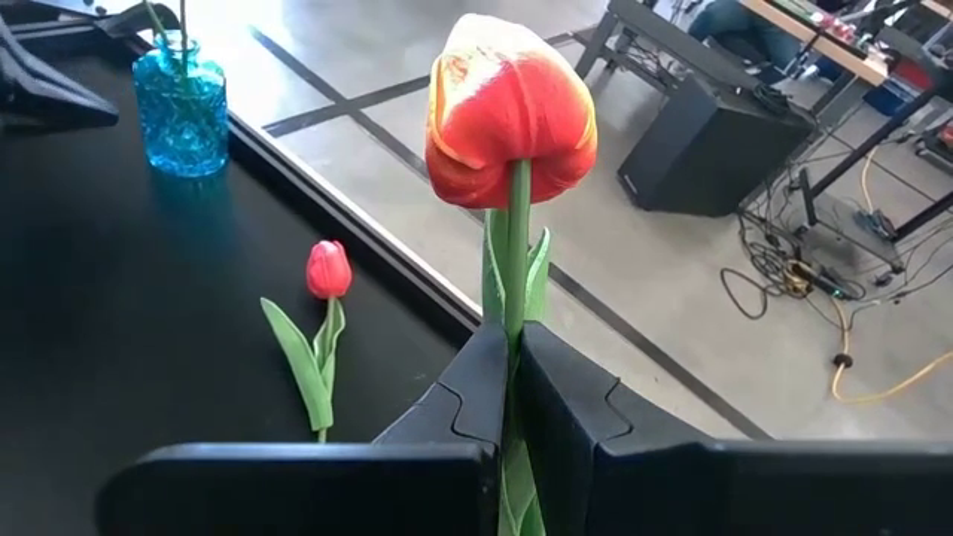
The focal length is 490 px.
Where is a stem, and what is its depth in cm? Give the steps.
Location: (517, 233)
Endpoints: (510, 369), (520, 161)
Size in the image = √((520 − 510)² + (369 − 161)²) = 208 px
Physical size ≈ 4.2 cm
Depth = focal length × physical size ÷ size in the image = 490 × 4.2 ÷ 208 = 9.9 cm
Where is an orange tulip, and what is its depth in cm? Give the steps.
Location: (511, 101)
Endpoints: (429, 111), (593, 111)
Size in the image = 593 − 429 = 164 px
Physical size ≈ 3.4 cm
Depth = focal length × physical size ÷ size in the image = 490 × 3.4 ÷ 164 = 10.2 cm
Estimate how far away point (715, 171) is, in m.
2.102
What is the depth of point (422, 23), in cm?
264.1
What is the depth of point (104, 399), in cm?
28.6
